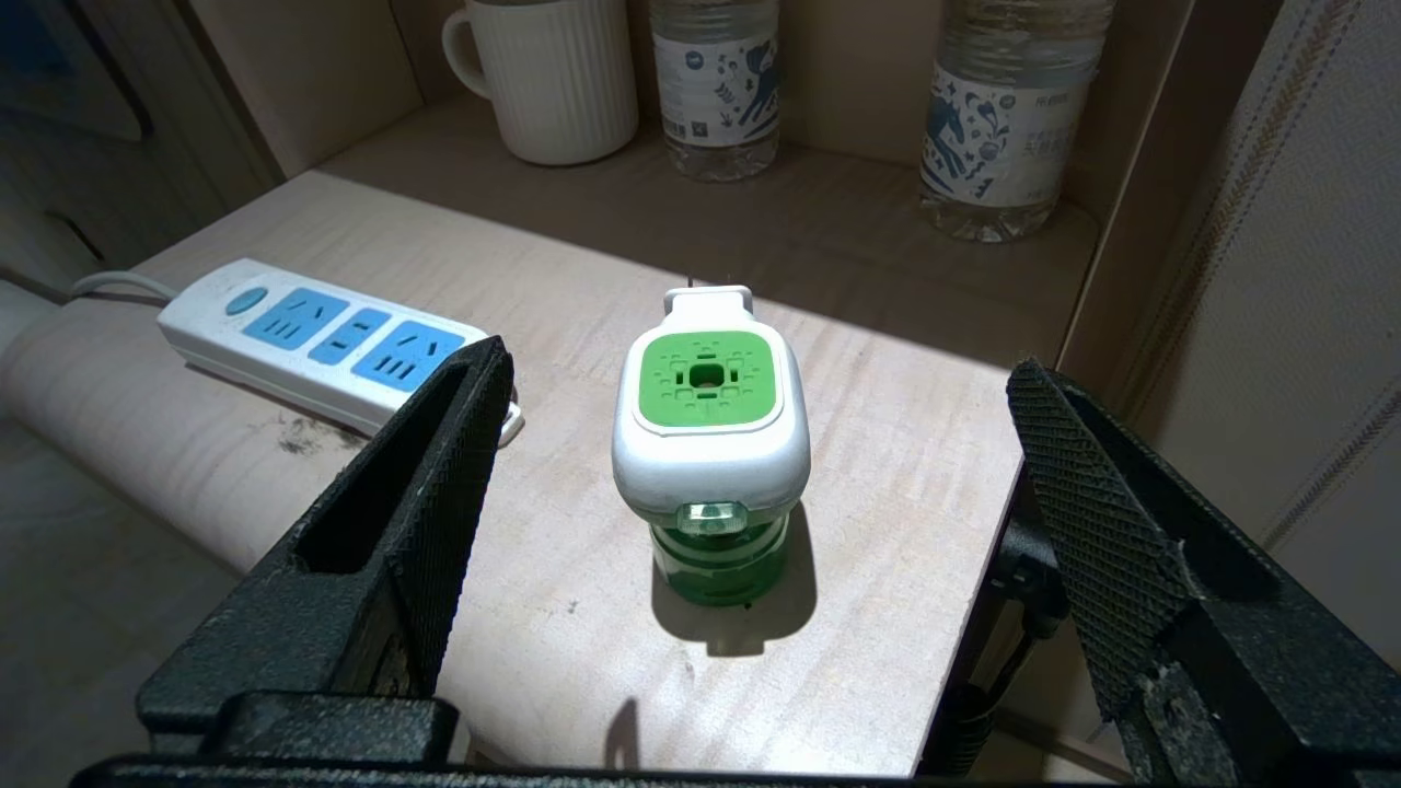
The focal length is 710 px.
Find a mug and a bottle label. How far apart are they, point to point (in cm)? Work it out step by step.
Mug: pixel (552, 78), depth ≈ 41.6 cm
Bottle label: pixel (717, 78), depth ≈ 37.9 cm
Offset across the image ≈ 9.9 cm
Depth offset = 41.6 - 37.9 = 3.7 cm
Straight-line distance = √(offset across the image² + depth offset²) = √(9.9² + 3.7²) = 10.6 cm
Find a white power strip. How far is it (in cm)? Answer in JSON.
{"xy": [333, 348], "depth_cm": 29.5}
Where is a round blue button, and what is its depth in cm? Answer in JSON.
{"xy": [250, 297], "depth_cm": 32.4}
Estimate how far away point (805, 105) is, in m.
0.42
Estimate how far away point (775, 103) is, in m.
0.41
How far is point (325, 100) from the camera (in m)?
0.47
